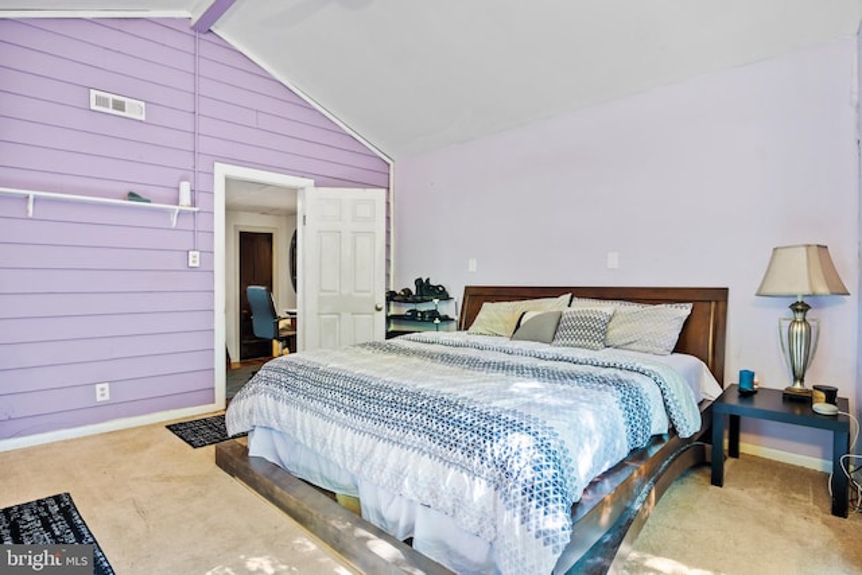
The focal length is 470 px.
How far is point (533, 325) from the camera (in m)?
3.308
